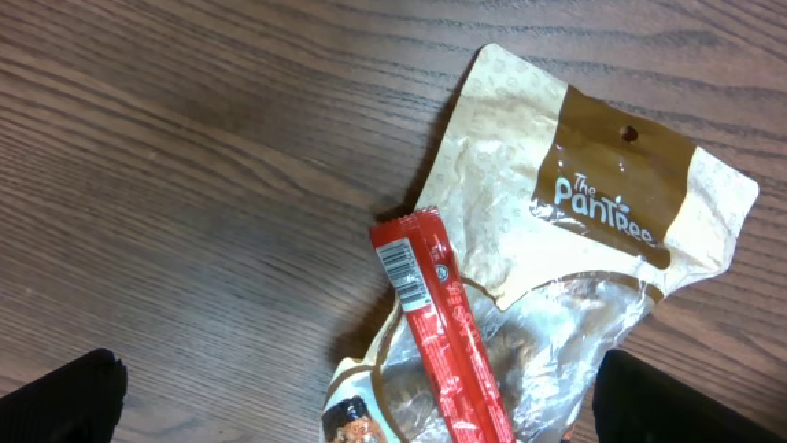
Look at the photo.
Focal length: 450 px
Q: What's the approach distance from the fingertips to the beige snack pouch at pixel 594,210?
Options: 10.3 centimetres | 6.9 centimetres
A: 10.3 centimetres
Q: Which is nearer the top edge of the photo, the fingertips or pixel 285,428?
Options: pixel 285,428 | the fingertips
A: the fingertips
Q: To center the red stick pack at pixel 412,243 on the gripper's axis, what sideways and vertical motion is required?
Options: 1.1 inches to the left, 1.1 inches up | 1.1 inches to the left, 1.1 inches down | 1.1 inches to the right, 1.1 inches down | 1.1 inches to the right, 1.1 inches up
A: 1.1 inches to the right, 1.1 inches down
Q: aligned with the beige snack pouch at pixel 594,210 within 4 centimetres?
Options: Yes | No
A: No
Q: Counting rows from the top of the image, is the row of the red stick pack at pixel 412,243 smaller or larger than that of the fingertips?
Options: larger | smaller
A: smaller
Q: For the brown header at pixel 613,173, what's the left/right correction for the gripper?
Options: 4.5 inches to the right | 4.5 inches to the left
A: 4.5 inches to the right
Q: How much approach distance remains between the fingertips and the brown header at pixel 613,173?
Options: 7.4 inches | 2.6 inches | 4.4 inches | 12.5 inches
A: 4.4 inches
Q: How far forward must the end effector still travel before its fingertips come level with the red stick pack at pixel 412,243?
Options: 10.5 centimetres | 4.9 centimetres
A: 10.5 centimetres
